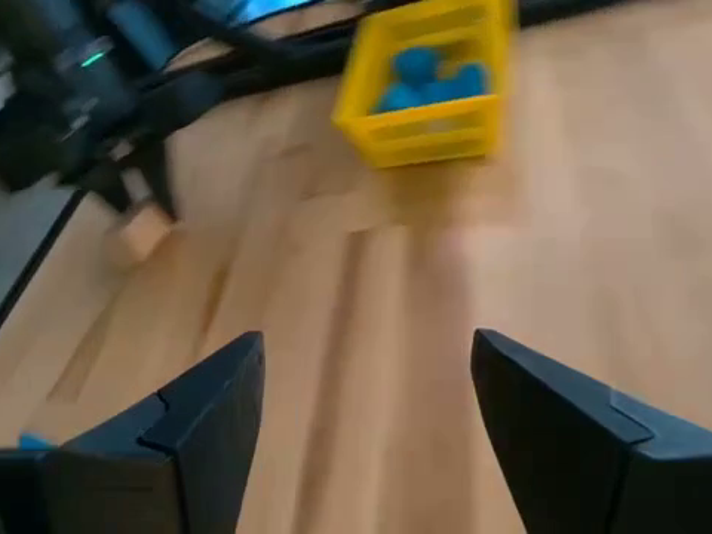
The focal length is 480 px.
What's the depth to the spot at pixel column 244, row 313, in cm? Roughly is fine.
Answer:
33 centimetres from the camera.
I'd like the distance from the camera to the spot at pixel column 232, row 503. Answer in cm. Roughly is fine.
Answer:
I'd say 8 centimetres.
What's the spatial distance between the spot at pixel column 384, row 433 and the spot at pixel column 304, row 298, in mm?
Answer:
Somewhere around 109 millimetres.
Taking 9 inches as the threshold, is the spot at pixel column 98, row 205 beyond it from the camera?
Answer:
Yep.
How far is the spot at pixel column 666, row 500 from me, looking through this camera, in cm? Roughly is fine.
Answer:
About 5 centimetres.
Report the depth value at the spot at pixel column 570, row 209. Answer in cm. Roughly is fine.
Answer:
It's about 30 centimetres away.
